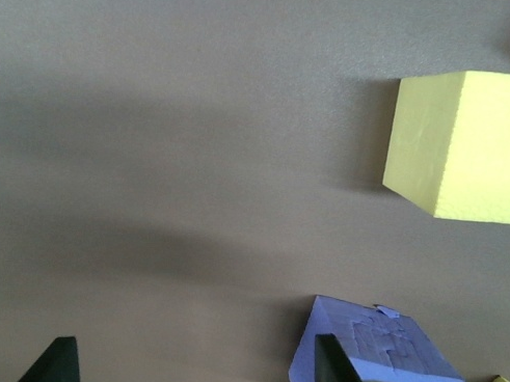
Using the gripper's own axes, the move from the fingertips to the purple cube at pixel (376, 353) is 0.088 metres right, 0.025 metres down and 0.033 metres forward.
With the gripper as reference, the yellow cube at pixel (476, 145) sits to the right.
